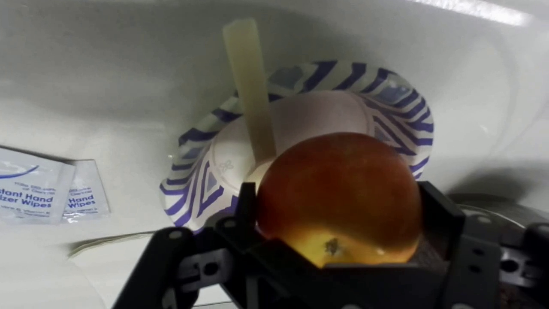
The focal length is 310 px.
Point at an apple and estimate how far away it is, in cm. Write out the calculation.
Location: (340, 200)
Edge pixels: (258, 203), (419, 195)
Apparent size = sqrt((419 - 258)**2 + (203 - 195)**2) = 161 px
True size ~ 7.1 cm
Depth = focal length * true size / apparent size = 310 * 7.1 / 161 = 13.7 cm
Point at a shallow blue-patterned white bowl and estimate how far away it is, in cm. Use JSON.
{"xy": [342, 114], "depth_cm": 18.4}
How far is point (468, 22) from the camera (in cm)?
15.9
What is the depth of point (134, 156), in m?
0.177
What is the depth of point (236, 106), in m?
0.126
